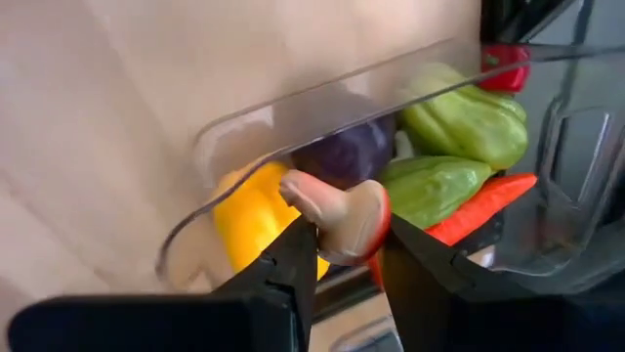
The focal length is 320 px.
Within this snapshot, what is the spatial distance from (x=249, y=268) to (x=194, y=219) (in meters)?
0.189

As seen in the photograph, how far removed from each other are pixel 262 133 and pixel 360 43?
0.092m

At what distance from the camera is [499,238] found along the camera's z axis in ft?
1.129

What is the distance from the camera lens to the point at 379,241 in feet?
0.307

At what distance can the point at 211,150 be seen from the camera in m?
0.221

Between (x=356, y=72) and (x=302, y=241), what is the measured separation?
17.5 cm

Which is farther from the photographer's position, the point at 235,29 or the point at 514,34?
the point at 514,34

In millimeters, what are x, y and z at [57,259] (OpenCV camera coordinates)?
(-179, 59, 224)

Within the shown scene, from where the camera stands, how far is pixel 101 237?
226 millimetres

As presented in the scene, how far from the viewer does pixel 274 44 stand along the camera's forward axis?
7.92 inches

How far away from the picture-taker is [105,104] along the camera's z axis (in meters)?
0.187

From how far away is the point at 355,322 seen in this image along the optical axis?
0.383 meters

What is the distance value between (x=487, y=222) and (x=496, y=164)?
0.144 metres

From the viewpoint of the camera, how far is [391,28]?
0.723 feet

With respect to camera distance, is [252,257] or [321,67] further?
[321,67]

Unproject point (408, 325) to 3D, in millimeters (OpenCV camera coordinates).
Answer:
(25, 37, 79)

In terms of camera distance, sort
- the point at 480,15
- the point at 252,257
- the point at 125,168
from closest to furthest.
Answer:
1. the point at 252,257
2. the point at 125,168
3. the point at 480,15

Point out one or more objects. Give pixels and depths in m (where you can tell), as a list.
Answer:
- purple eggplant (350, 151): 0.185 m
- orange-red carrot (479, 205): 0.230 m
- clear plastic bin (293, 117)
- yellow pepper (256, 213): 0.188 m
